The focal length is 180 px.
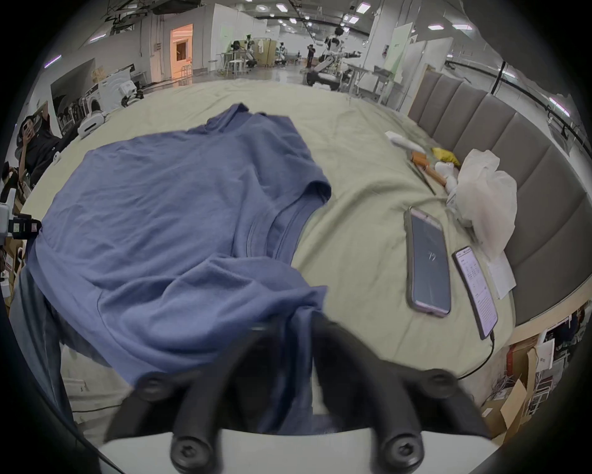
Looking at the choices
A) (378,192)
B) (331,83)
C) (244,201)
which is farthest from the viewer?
(331,83)

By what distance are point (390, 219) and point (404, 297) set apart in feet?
0.376

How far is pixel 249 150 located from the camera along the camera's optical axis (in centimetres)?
25.9

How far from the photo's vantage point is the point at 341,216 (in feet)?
0.729

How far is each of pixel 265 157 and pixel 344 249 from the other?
175 millimetres

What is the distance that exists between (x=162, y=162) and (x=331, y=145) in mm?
323

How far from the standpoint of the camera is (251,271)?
0.145 metres

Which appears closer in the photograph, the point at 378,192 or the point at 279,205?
the point at 279,205

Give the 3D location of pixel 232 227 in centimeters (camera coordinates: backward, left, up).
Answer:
(-18.6, 6.9, 1.0)

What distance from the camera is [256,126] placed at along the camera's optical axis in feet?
0.917

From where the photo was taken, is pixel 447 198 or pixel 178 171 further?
pixel 447 198

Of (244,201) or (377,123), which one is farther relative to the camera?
(377,123)

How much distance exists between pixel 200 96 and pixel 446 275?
88.2 cm

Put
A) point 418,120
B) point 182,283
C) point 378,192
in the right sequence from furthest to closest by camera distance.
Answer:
1. point 418,120
2. point 378,192
3. point 182,283

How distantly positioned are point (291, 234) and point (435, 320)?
0.210 metres

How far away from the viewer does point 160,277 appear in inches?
5.31

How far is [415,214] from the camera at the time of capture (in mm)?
240

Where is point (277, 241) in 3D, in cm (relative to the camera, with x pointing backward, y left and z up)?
(-18.7, 1.9, -0.5)

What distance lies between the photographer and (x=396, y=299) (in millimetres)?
172

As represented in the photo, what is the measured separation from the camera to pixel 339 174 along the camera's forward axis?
0.271 metres

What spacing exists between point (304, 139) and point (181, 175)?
236mm

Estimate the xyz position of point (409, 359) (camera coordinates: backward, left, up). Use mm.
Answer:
(-133, -120, -130)

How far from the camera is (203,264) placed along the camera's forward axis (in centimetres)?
13.9
